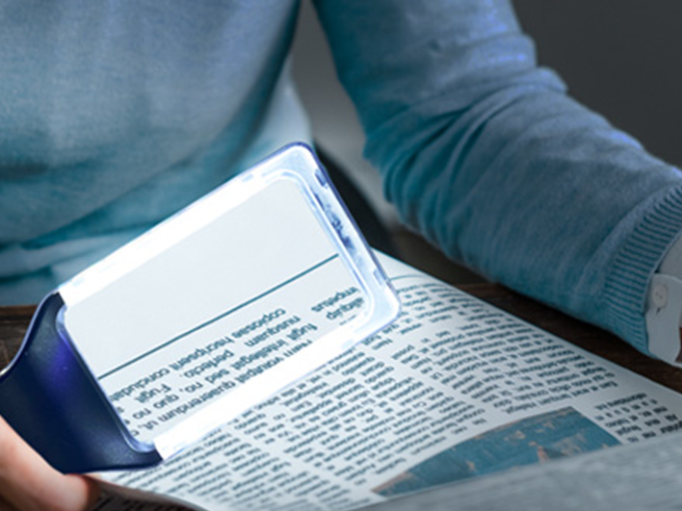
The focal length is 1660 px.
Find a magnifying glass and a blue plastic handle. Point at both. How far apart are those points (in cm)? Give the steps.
Magnifying glass: at (195, 321), depth ≈ 76.9 cm
Blue plastic handle: at (62, 403), depth ≈ 73.3 cm
Gap in the image plane ≈ 6.5 cm
Depth gap = 76.9 - 73.3 = 3.6 cm
Distance = sqrt(gap in the image plane^2 + depth gap^2) = sqrt(6.5^2 + 3.6^2) = 7.4 cm
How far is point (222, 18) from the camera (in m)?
1.11
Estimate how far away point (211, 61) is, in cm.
111.8
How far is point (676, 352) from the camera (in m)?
0.87
